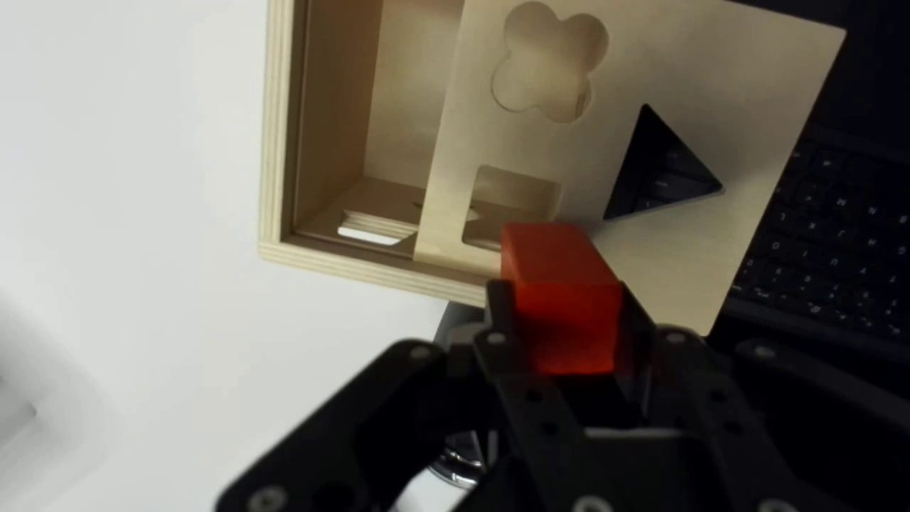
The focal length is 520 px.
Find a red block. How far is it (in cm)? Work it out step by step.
Location: (564, 279)
Endpoints: (515, 298), (621, 298)
Size in pixels = 621 - 515 = 106 px
Real size ~ 3.0 cm
Distance = focal length * real size / size in pixels = 520 * 3.0 / 106 = 14.7 cm
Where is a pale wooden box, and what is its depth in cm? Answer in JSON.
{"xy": [412, 157], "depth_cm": 33.5}
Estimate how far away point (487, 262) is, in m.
0.229
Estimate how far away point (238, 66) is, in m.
0.330
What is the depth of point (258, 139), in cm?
34.6
